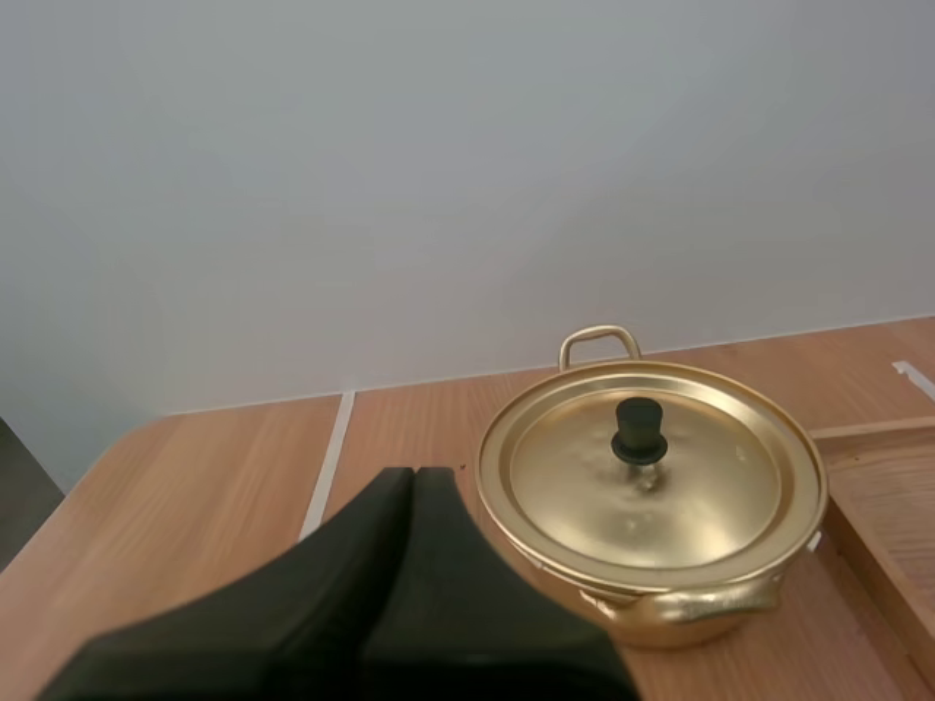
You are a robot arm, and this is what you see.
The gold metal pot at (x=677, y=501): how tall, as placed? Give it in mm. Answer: I'd say 100 mm.
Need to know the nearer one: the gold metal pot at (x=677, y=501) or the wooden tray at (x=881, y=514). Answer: Looks like the gold metal pot.
